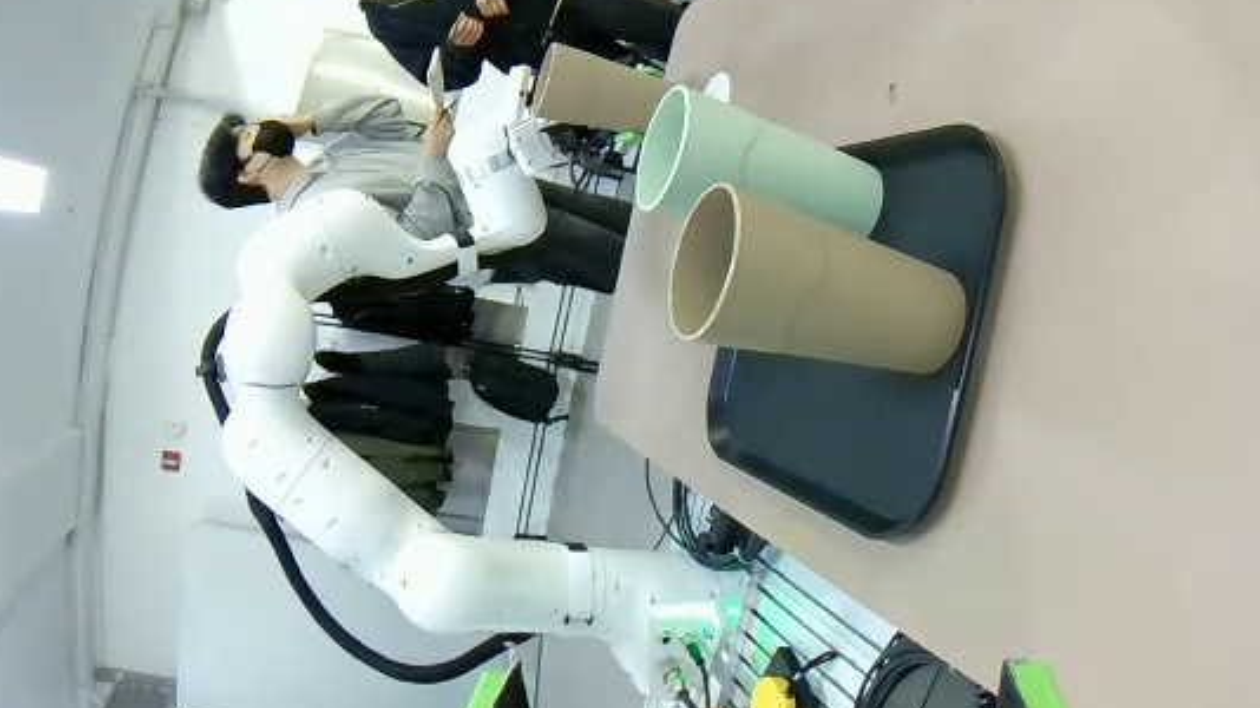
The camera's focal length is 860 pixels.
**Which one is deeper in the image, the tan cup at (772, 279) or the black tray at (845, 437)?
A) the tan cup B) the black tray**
B)

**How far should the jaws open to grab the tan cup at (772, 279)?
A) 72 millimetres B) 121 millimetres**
A)

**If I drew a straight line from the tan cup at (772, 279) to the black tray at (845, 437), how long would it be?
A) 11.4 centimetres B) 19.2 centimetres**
B)

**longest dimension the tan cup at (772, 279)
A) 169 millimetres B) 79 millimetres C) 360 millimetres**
A)

